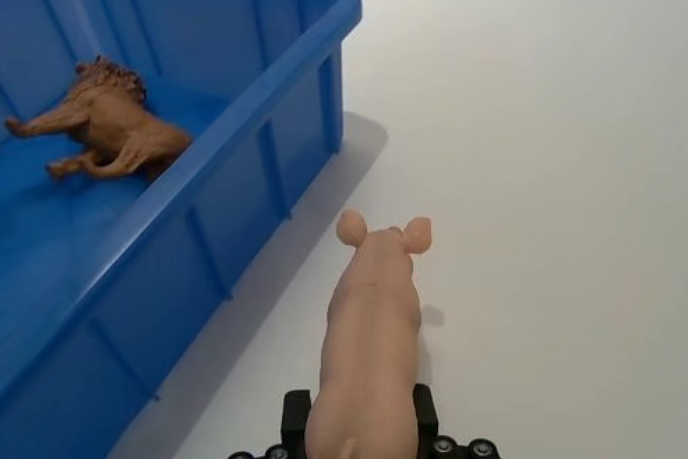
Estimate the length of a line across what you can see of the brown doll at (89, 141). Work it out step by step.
Real size ≈ 6.1 cm
Edge pixels: (50, 174), (144, 95)
Apparent size = √((144 - 50)² + (174 - 95)²) = 123 px
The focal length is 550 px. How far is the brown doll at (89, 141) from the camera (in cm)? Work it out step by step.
Depth = focal length · real size / apparent size = 550 · 6.1 / 123 = 27.3 cm
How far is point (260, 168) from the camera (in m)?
0.205
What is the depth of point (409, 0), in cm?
35.9
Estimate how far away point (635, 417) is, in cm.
18.3
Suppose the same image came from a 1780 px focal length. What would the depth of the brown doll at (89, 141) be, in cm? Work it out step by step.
Depth = focal length · real size / apparent size = 1780 · 6.1 / 123 = 88.3 cm
